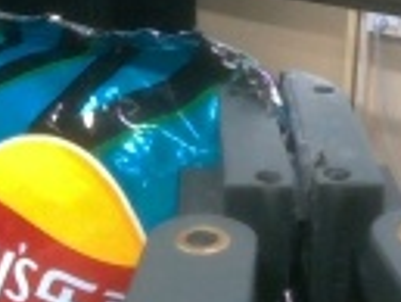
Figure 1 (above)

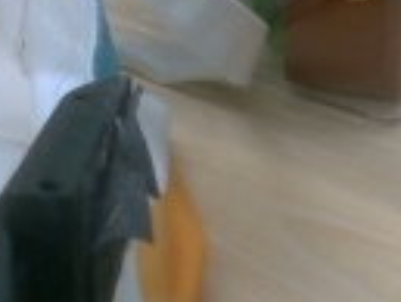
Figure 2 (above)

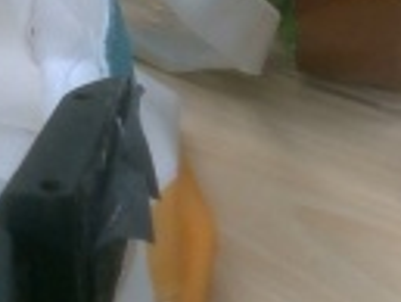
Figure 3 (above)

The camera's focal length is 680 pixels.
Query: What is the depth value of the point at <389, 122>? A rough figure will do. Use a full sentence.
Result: In camera coordinates, the point at <389, 122> has a depth of 287 mm.
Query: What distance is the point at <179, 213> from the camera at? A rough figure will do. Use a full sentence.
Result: The distance between the lens and the point at <179, 213> is 246 mm.
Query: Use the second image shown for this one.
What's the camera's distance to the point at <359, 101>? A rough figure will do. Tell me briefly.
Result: The scene depth at the point at <359, 101> is 297 mm.
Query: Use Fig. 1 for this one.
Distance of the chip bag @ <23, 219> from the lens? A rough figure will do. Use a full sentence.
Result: Along the camera's viewing axis, the chip bag @ <23, 219> is 133 mm out.
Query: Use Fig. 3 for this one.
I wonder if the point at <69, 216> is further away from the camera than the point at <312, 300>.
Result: no
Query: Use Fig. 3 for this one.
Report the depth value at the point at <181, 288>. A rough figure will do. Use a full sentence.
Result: The range from the camera to the point at <181, 288> is 232 mm.
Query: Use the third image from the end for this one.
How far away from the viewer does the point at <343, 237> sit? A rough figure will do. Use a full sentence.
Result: The camera is separated from the point at <343, 237> by 82 mm.
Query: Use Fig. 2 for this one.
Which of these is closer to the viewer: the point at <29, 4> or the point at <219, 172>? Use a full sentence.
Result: Looking at the point at <29, 4> and the point at <219, 172>, the camera sits closer to the point at <29, 4>.
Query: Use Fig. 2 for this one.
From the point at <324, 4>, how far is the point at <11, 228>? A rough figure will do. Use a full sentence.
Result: As the crow flies, the point at <324, 4> to the point at <11, 228> is 216 mm.
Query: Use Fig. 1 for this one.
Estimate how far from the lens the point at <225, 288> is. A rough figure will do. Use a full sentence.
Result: The camera sees the point at <225, 288> at a depth of 65 mm.
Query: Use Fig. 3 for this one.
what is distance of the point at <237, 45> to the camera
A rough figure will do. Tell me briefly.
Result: The point at <237, 45> is at a depth of 236 mm.
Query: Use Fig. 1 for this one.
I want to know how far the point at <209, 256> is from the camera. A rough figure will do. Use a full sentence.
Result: The camera is separated from the point at <209, 256> by 70 mm.
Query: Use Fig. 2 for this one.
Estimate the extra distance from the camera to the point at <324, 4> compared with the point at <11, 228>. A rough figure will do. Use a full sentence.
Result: Relative to the camera, the point at <324, 4> is deeper than the point at <11, 228> by 193 mm.
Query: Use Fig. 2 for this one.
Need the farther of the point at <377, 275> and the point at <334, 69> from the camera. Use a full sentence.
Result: Of the point at <377, 275> and the point at <334, 69>, the camera is farther from the point at <334, 69>.
